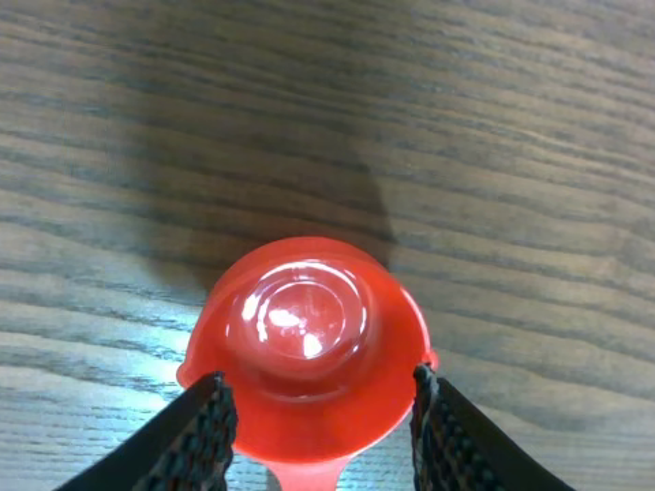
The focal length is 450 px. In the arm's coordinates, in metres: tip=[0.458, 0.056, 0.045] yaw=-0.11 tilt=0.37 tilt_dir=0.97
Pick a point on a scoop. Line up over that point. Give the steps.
Scoop: at (310, 333)
Spot straight below the gripper: (302, 343)
Gap right in the picture ≈ 0.003 m
Gap up in the picture ≈ 0.002 m
Picture right, in the arm's axes = (cos(yaw), sin(yaw)) = (cos(-0.11), sin(-0.11)) = (0.994, -0.110)
Picture up, in the arm's axes = (-sin(yaw), cos(yaw)) = (0.110, 0.994)
Move = gap right × picture right + gap up × picture up = 0.003 × (0.994, -0.110) + 0.002 × (0.110, 0.994) = (0.003, 0.002) m
Target = tip + move = (0.458, 0.056) + (0.003, 0.002) = (0.461, 0.058) m
Distance to move = √(0.003² + 0.002²) = 0.004 m
Lined up before moving (within 0.02 m)? 0.004 < 0.02, so yes
